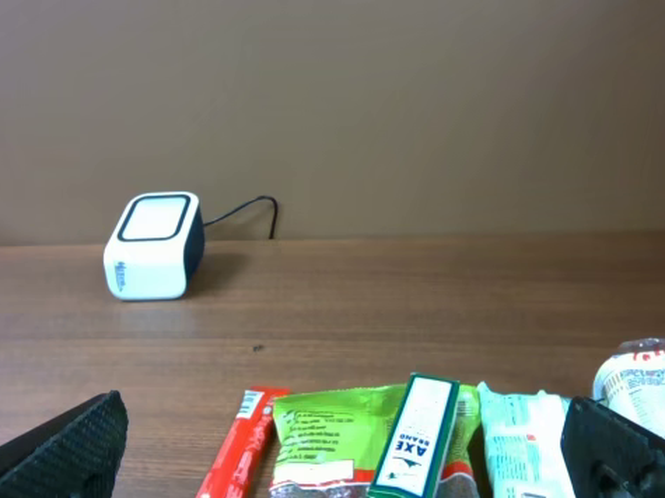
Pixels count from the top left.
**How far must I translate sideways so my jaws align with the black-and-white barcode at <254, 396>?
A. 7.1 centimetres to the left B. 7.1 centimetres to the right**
A. 7.1 centimetres to the left

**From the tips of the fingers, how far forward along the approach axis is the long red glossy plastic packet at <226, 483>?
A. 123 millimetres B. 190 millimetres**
A. 123 millimetres

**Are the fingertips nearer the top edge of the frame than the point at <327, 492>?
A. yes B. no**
A. yes

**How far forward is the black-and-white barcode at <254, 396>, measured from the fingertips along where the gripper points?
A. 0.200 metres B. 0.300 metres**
A. 0.200 metres

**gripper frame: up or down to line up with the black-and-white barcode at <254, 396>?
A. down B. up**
A. down

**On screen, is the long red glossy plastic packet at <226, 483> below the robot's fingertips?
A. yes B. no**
A. yes

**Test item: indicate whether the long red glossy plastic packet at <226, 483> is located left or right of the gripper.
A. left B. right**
A. left

